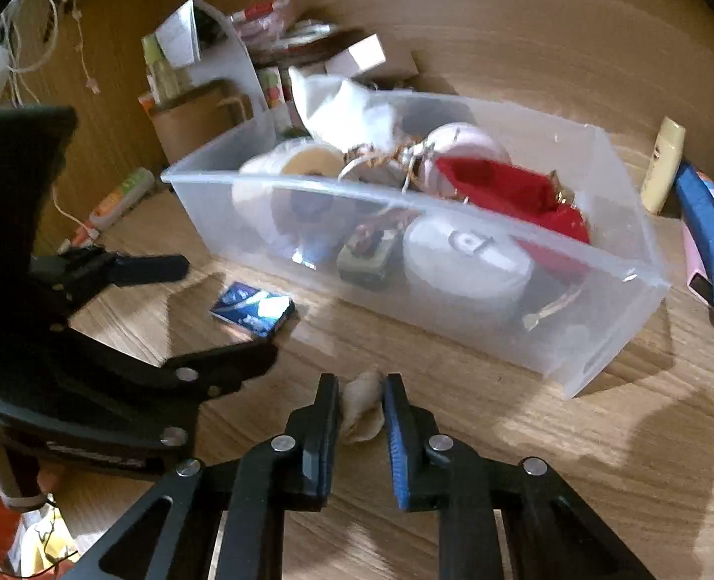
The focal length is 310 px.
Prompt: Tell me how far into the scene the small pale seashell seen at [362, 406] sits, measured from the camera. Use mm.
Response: ~109 mm

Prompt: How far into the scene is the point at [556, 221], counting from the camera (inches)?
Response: ~5.0 in

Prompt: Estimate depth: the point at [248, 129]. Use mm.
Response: ~209 mm

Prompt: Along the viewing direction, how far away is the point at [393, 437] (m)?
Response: ~0.083 m

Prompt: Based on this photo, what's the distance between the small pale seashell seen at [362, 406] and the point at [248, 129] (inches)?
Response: ~8.5 in

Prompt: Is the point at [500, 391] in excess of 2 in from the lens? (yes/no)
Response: Yes

